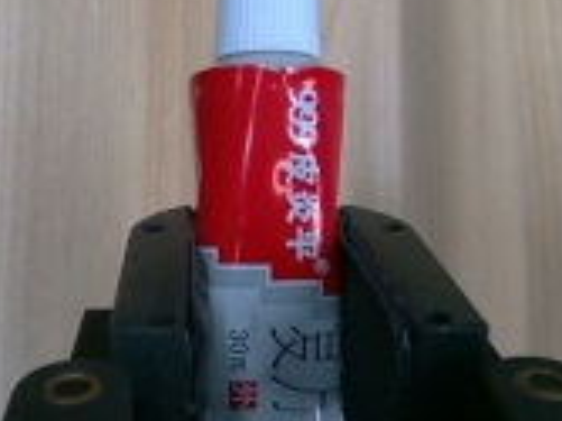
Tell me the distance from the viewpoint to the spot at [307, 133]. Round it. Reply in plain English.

In camera coordinates, the spot at [307, 133] has a depth of 9 centimeters.

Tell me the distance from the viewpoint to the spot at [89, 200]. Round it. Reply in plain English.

In camera coordinates, the spot at [89, 200] has a depth of 16 centimeters.

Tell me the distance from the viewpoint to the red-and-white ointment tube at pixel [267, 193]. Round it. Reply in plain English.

In camera coordinates, the red-and-white ointment tube at pixel [267, 193] has a depth of 9 centimeters.

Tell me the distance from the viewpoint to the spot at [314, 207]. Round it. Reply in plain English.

In camera coordinates, the spot at [314, 207] has a depth of 9 centimeters.

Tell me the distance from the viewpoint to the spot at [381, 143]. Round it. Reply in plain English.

In camera coordinates, the spot at [381, 143] has a depth of 18 centimeters.

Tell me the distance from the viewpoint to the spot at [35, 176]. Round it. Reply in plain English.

In camera coordinates, the spot at [35, 176] has a depth of 16 centimeters.

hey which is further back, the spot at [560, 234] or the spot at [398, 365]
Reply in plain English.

Of the spot at [560, 234] and the spot at [398, 365], the more remote from the camera is the spot at [560, 234].

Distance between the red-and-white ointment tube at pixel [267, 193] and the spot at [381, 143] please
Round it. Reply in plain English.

The segment joining the red-and-white ointment tube at pixel [267, 193] and the spot at [381, 143] has a length of 10 centimeters.

